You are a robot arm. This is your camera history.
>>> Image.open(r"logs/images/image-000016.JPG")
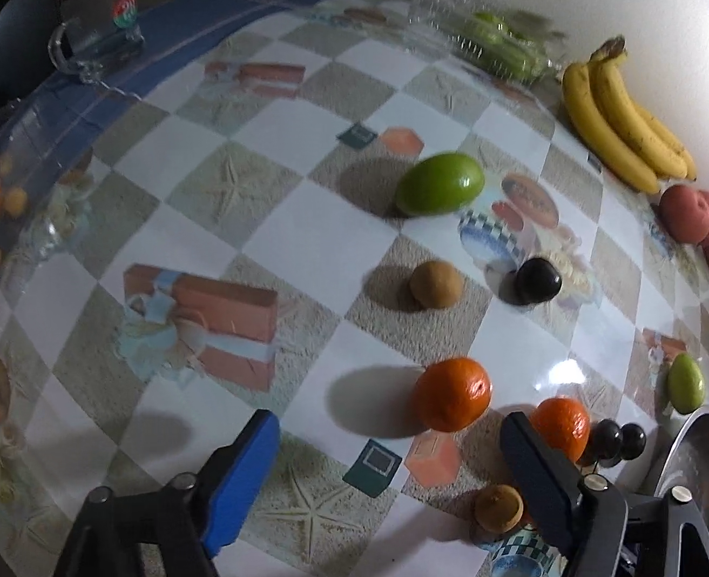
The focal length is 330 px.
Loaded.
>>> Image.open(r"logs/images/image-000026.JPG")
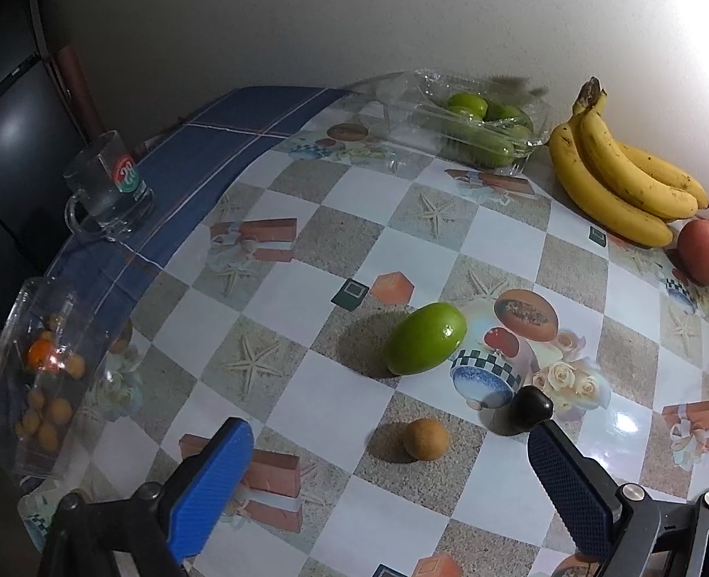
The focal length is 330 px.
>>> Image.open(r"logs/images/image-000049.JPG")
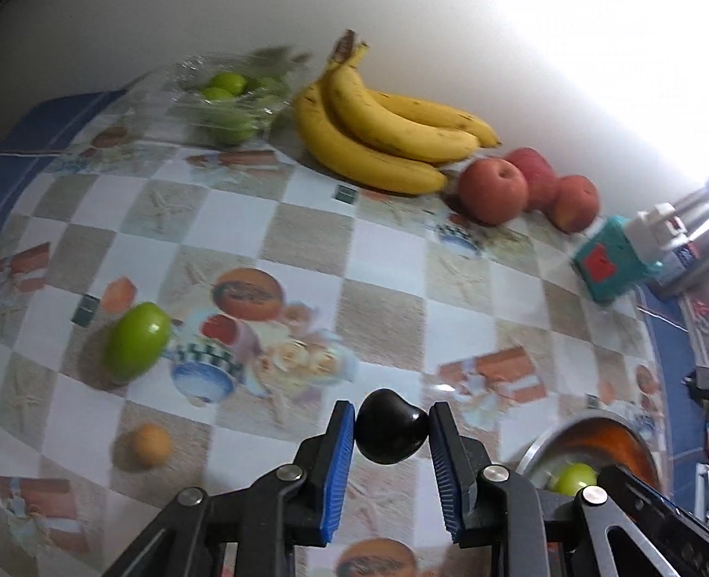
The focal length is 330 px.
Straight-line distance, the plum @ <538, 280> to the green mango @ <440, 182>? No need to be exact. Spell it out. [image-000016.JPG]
eight centimetres
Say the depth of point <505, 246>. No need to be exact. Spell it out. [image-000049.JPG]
thirty-two centimetres
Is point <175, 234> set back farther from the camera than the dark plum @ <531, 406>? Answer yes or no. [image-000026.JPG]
yes
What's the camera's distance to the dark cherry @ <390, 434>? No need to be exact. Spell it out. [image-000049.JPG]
twelve centimetres
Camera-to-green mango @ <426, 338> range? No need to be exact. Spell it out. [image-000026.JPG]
nineteen centimetres
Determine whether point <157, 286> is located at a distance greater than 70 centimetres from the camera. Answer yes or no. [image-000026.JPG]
no
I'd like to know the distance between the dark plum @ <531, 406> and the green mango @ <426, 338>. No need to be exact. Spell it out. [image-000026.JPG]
eight centimetres
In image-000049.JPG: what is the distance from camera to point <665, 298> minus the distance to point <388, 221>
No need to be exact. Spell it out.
nine centimetres
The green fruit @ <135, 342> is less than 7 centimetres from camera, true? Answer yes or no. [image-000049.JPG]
no
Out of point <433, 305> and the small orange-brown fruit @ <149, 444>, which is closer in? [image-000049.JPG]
the small orange-brown fruit @ <149, 444>
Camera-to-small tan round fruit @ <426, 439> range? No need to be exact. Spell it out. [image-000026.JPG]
seventeen centimetres
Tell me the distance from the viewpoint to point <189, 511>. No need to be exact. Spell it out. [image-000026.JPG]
six centimetres
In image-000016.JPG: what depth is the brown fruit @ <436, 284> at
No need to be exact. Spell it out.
sixteen centimetres
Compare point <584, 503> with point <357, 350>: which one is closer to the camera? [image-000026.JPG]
point <584, 503>
